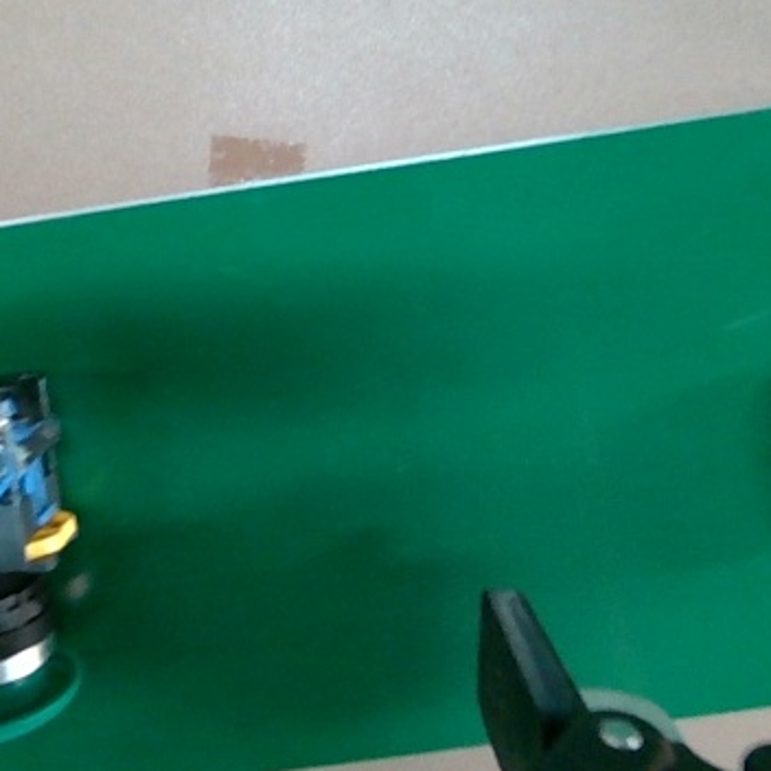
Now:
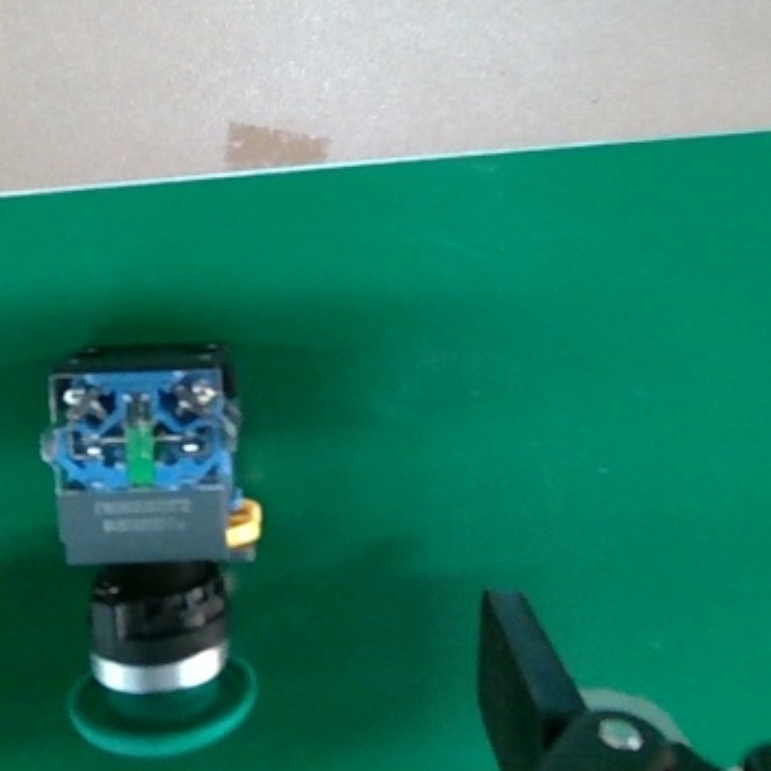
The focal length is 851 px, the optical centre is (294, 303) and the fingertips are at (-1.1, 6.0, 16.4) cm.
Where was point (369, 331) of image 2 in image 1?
[342, 333]
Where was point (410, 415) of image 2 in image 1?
[392, 409]
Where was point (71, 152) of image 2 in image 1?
[65, 173]
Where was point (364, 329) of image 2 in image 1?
[337, 331]
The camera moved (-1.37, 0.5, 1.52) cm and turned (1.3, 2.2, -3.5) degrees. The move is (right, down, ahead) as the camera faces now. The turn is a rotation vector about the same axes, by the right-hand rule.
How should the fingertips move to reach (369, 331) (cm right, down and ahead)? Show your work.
Match in image 1: (342, 333)
Lens distortion: small
Corrected for the turn = (342, 333) rotated by (-1.3, -2.2, 3.5) degrees = (307, 354)
Parallax in x = 307 − 369 = -62 px
Pixels from centre = 307 − 294 = 13 px
Depth = (focal length × move right − pixels from centre × move ahead) / parallax = (851 × (-1.37) − 13 × 1.52) / (-62) = (-1165.87 − 19.76) / (-62) = -1185.63 / (-62) = 19.1 cm
Right of the camera = (x − centre x) × depth / focal length = (369 − 294) × 19.1 / 851 = 1.7 cm
Down from the camera = (y − centre y) × depth / focal length = (331 − 303) × 19.1 / 851 = 0.6 cm
From the fingertips = (right, down, depth) − fingertips = (1.7, 0.6, 19.1) − (-1.1, 6.0, 16.4) = (2.8, -5.4, 2.7) cm
Would the fingertips close on that exact spot? no
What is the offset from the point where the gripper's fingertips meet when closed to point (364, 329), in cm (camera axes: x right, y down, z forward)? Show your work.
Match in image 1: (337, 331)
Lens distortion: small
Corrected for the turn = (337, 331) rotated by (-1.3, -2.2, 3.5) degrees = (302, 352)
Parallax in x = 302 − 364 = -62 px
Pixels from centre = 302 − 294 = 8 px
Depth = (focal length × move right − pixels from centre × move ahead) / parallax = (851 × (-1.37) − 8 × 1.52) / (-62) = (-1165.87 − 12.16) / (-62) = -1178.03 / (-62) = 19.0 cm
Right of the camera = (x − centre x) × depth / focal length = (364 − 294) × 19.0 / 851 = 1.6 cm
Down from the camera = (y − centre y) × depth / focal length = (329 − 303) × 19.0 / 851 = 0.6 cm
From the fingertips = (right, down, depth) − fingertips = (1.6, 0.6, 19.0) − (-1.1, 6.0, 16.4) = (2.7, -5.4, 2.6) cm
Would the fingertips close on that exact spot? no
